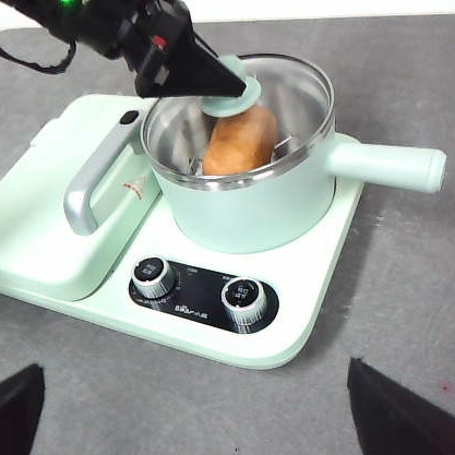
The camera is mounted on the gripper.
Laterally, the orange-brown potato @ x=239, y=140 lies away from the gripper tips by 0.03m to the right.
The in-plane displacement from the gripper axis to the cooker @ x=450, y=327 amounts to 0.20m to the right and 0.12m down.
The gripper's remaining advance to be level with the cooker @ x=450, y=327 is 0.24m.
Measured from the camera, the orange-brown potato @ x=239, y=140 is 0.39m away.
